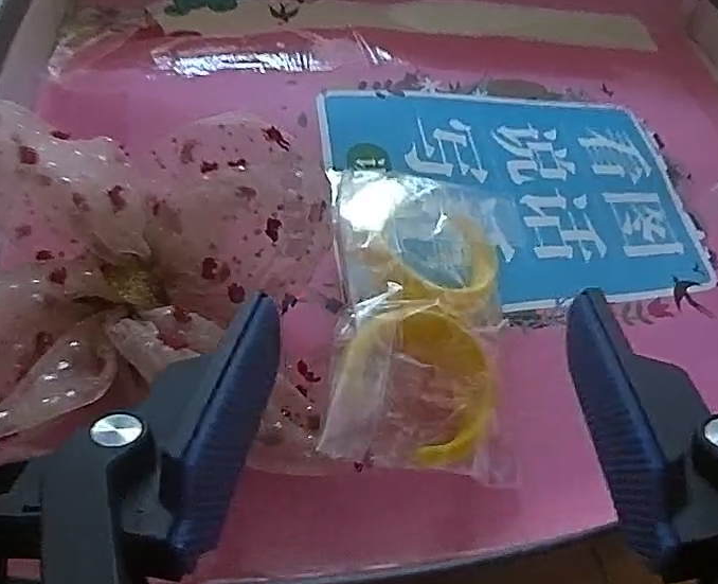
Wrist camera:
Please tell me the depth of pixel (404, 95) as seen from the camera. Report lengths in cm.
Estimated at 20.9 centimetres.
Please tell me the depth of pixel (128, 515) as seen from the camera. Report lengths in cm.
Estimated at 7.2 centimetres.
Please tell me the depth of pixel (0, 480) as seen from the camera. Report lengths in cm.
Estimated at 7.8 centimetres.
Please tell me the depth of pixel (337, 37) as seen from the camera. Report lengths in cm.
Estimated at 22.3 centimetres.
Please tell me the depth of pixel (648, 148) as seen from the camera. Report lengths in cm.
Estimated at 21.8 centimetres.
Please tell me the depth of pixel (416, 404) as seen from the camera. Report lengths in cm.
Estimated at 13.5 centimetres.
